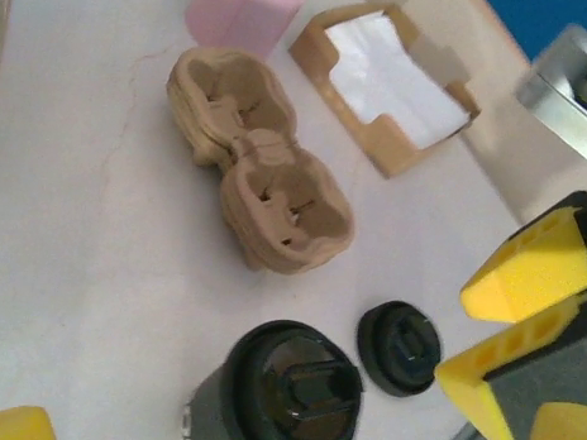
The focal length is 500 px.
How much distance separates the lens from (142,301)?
1.214 feet

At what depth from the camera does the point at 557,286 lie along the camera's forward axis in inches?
8.28

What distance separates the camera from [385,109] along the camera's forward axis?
0.640 meters

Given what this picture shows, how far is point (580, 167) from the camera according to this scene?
27.57 inches

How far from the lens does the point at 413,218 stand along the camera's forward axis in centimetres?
60.5

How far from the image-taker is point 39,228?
35.6 centimetres

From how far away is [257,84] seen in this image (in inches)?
18.64

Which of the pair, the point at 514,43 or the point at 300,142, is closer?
the point at 300,142

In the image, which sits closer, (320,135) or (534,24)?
(320,135)

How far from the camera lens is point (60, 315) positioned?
33.3 centimetres

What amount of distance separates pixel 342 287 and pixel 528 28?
0.489 m

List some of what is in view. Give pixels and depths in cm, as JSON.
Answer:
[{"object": "brown cup carrier", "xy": [258, 156], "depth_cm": 41.6}, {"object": "coffee", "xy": [277, 403], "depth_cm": 25.4}]

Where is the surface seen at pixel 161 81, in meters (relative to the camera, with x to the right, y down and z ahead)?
(-0.129, -0.135, 0.490)

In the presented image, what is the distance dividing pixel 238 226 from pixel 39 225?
146 millimetres

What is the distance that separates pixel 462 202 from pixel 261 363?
1.630 feet

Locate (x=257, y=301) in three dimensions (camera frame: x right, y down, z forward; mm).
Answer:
(-31, 70, 426)

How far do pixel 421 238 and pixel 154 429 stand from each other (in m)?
0.382

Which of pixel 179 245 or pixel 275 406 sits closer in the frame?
pixel 275 406
